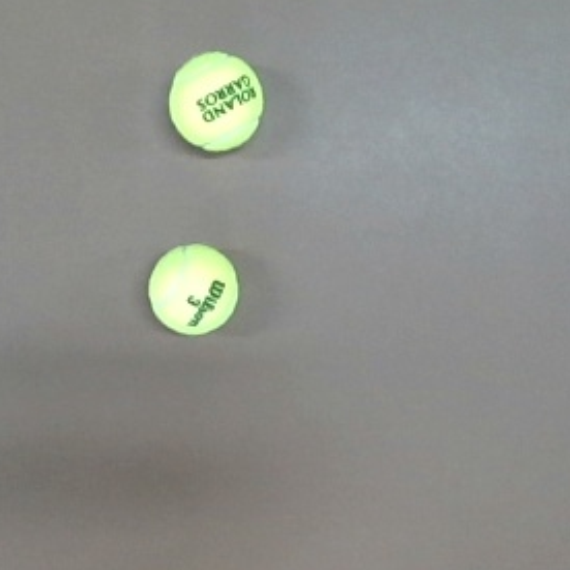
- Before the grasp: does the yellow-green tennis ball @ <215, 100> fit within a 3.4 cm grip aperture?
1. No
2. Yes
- 1
